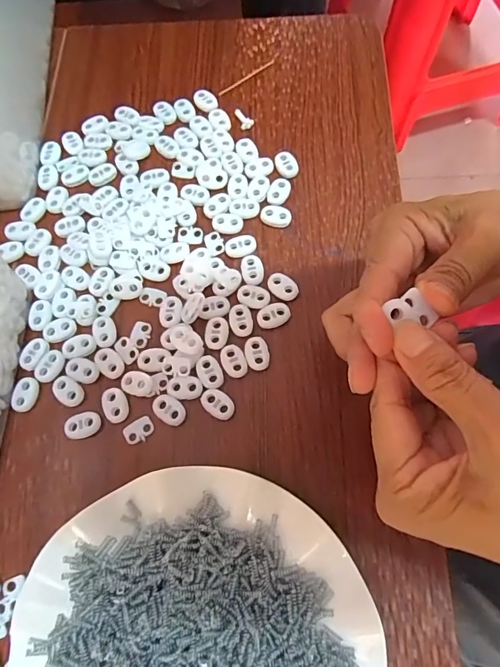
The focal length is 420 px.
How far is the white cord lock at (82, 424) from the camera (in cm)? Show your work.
Edge pixels: (64, 431), (101, 420)
Actual size ≈ 2.5 cm
Apparent size = √((101 - 64)² + (431 - 420)²) = 39 px
Distance = focal length × actual size / apparent size = 420 × 2.5 / 39 = 26.9 cm
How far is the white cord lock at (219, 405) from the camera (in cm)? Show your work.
Edge pixels: (204, 392), (232, 417)
Actual size ≈ 2.4 cm
Apparent size = √((232 - 204)² + (417 - 392)²) = 38 px
Distance = focal length × actual size / apparent size = 420 × 2.4 / 38 = 26.5 cm
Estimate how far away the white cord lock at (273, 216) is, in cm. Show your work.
Edge pixels: (259, 217), (292, 217)
Actual size ≈ 2.4 cm
Apparent size = 292 - 259 = 33 px
Distance = focal length × actual size / apparent size = 420 × 2.4 / 33 = 30.5 cm
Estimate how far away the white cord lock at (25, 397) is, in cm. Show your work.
Edge pixels: (25, 377), (25, 413)
Actual size ≈ 2.3 cm
Apparent size = 413 - 377 = 36 px
Distance = focal length × actual size / apparent size = 420 × 2.3 / 36 = 26.8 cm
